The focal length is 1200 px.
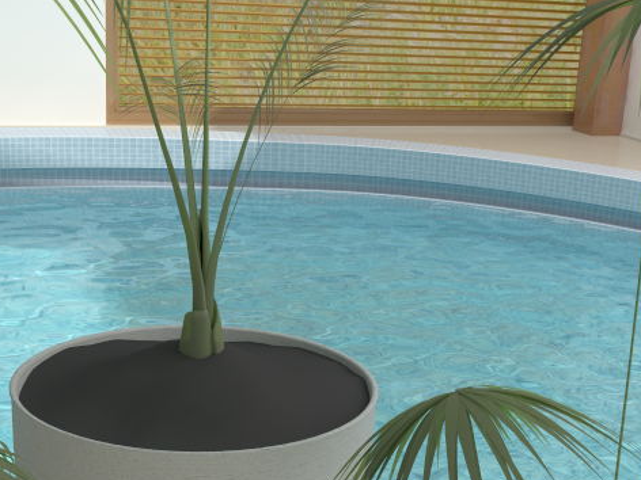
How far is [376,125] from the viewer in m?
9.88

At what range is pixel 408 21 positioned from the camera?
10.1 m

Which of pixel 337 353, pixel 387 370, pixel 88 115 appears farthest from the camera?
pixel 88 115

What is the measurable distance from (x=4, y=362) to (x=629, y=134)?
21.9 ft

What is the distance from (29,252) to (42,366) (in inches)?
169

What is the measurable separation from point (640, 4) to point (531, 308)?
4587 mm

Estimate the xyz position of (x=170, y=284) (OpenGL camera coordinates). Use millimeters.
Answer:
(-739, -223, -6045)

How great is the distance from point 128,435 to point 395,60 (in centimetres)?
1421

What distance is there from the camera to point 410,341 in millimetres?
5364

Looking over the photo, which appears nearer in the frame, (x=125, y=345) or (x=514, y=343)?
(x=125, y=345)

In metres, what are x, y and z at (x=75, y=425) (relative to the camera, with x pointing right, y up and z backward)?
(-0.41, -0.31, -2.05)

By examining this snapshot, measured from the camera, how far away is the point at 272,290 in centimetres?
602

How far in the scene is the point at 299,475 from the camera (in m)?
1.98

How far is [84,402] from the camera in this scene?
2.09 meters

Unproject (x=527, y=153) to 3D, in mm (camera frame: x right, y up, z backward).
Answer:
(1551, 644, -9009)

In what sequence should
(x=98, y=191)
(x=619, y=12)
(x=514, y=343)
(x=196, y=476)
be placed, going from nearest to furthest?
(x=196, y=476) → (x=514, y=343) → (x=98, y=191) → (x=619, y=12)

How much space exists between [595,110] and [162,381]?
27.9ft

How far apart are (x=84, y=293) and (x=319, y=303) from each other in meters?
1.11

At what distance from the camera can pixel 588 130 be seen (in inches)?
400

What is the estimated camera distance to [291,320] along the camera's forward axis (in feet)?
18.3

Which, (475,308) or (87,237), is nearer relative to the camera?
(475,308)

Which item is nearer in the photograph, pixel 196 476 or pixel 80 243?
pixel 196 476

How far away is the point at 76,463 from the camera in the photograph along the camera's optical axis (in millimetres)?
1959
